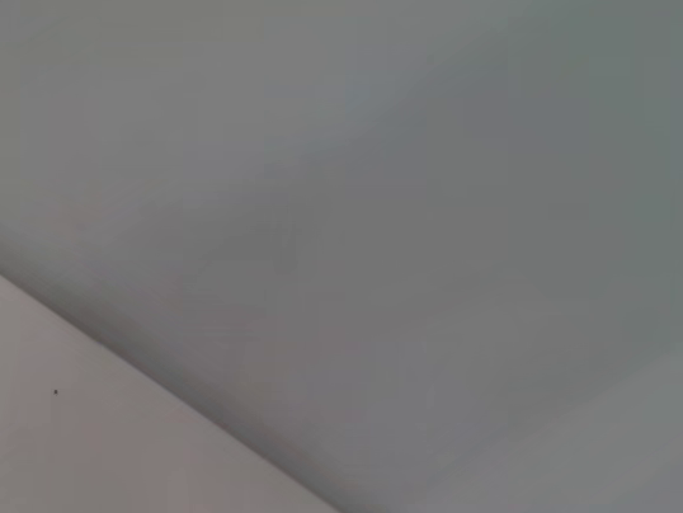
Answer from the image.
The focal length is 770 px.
Which has the lower depth value, the point at x=650, y=476 or the point at x=503, y=196? Reply in plain English.
=> The nearer to the camera, of the point at x=650, y=476 and the point at x=503, y=196, is the point at x=503, y=196.
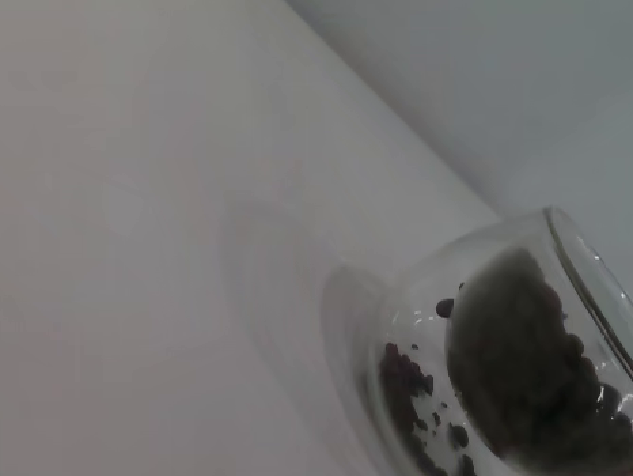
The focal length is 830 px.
Which has the lower depth value, the point at x=257, y=36 or the point at x=409, y=192? Reply in plain English.
=> The nearer to the camera, of the point at x=257, y=36 and the point at x=409, y=192, is the point at x=257, y=36.
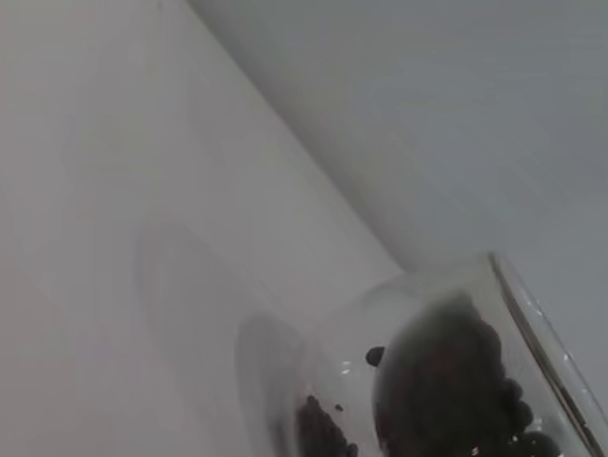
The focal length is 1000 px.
Which has the lower depth value, the point at x=177, y=132 or the point at x=93, y=327? Reply in plain English.
=> The nearer to the camera, of the point at x=177, y=132 and the point at x=93, y=327, is the point at x=93, y=327.
